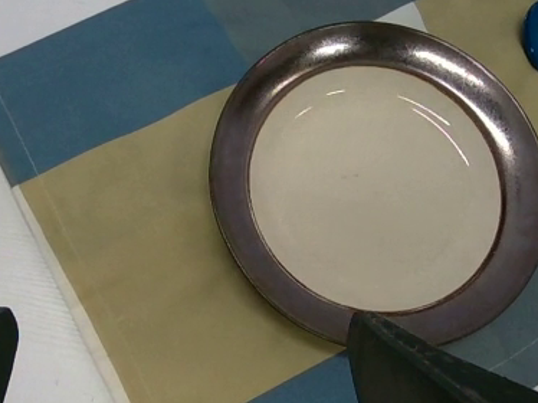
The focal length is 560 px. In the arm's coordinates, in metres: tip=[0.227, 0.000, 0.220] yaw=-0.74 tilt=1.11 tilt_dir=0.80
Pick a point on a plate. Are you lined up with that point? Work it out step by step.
Plate: at (394, 183)
Spot straight below the gripper: (172, 359)
Error right in the picture ≈ 0.148 m
Error up in the picture ≈ 0.117 m
Picture right, in the arm's axes = (cos(yaw), sin(yaw)) = (cos(-0.74), sin(-0.74)) = (0.738, -0.674)
Picture up, in the arm's axes = (-sin(yaw), cos(yaw)) = (0.674, 0.738)
Move = error right * picture right + error up * picture up = 0.148 * (0.738, -0.674) + 0.117 * (0.674, 0.738) = (0.188, -0.013) m
Target = tip + move = (0.227, 0.000) + (0.188, -0.013) = (0.415, -0.013) m
Distance to move = sqrt(0.188^2 + (-0.013)^2) = 0.188 m
Lined up (within 0.02 m)? 0.188 >= 0.02, so no
